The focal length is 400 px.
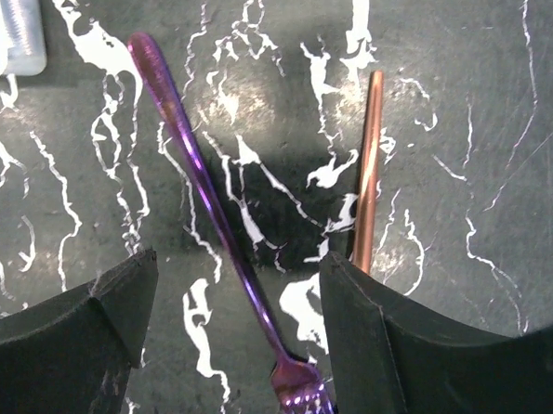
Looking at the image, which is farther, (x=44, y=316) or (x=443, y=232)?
(x=443, y=232)

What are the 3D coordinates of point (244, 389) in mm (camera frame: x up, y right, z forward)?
(-90, -16, 196)

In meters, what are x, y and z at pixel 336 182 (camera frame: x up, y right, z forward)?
(0.010, 0.025, 0.168)

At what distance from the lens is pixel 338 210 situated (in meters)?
0.171

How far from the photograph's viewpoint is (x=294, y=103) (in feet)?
0.526

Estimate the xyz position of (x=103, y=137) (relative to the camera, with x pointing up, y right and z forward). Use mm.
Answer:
(29, -73, 167)

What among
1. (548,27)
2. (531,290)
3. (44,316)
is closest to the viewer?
(44,316)

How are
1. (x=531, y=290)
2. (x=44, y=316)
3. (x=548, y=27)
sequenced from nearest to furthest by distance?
(x=44, y=316)
(x=548, y=27)
(x=531, y=290)

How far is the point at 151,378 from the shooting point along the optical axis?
0.197 meters

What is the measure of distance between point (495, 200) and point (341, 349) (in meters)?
0.097

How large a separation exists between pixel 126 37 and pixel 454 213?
15.0cm

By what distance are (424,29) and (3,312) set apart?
8.97 inches

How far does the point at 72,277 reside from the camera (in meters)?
0.185

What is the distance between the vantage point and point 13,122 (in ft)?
0.548

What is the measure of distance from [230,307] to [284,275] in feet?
0.099

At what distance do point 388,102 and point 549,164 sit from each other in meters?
0.068

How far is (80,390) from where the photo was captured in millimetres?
82

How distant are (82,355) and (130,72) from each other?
0.117 m

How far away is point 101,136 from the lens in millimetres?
167

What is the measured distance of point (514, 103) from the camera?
15.7 cm

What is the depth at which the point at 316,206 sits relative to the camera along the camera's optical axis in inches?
6.72

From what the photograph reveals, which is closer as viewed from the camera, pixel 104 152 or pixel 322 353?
pixel 104 152
